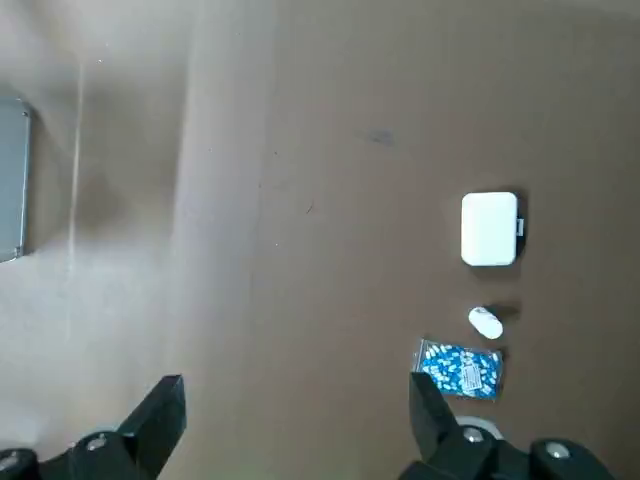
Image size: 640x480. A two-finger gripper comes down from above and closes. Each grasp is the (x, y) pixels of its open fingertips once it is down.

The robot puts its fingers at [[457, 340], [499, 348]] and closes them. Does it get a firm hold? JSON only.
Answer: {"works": false, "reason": "misses"}

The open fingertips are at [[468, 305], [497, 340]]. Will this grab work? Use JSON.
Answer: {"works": true}

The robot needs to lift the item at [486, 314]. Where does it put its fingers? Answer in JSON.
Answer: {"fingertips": [[472, 333], [496, 309]]}

